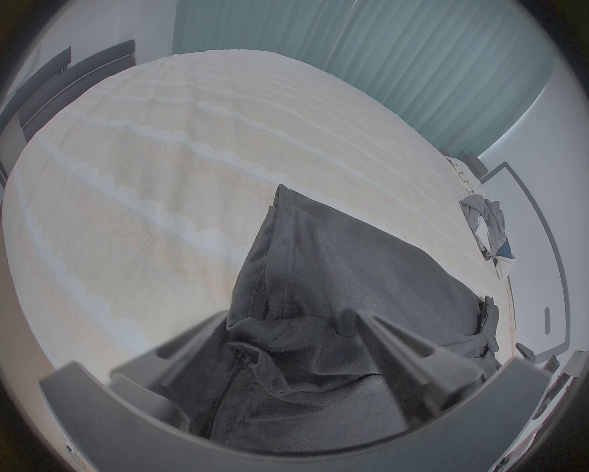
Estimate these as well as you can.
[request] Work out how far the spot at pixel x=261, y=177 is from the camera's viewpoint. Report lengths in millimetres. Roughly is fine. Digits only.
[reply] 135
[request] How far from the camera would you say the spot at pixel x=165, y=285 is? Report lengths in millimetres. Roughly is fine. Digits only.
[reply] 75
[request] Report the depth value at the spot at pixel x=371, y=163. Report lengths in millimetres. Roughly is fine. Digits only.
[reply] 225
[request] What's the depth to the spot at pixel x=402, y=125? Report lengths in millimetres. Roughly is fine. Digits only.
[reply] 615
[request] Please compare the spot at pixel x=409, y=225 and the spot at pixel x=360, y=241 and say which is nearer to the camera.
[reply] spot at pixel x=360, y=241
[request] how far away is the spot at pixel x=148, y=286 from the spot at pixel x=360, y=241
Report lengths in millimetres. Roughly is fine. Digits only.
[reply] 176
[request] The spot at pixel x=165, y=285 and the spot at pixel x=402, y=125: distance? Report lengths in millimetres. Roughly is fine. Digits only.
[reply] 1023
